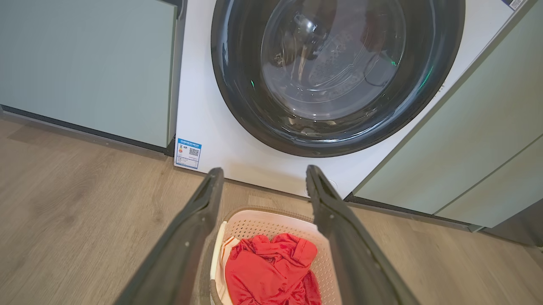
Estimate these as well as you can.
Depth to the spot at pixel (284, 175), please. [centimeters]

66.3

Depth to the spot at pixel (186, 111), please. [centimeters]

51.7

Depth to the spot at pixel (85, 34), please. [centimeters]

40.9

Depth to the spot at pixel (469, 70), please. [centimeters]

45.8

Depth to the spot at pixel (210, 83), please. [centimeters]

46.6

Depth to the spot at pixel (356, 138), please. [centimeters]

52.2

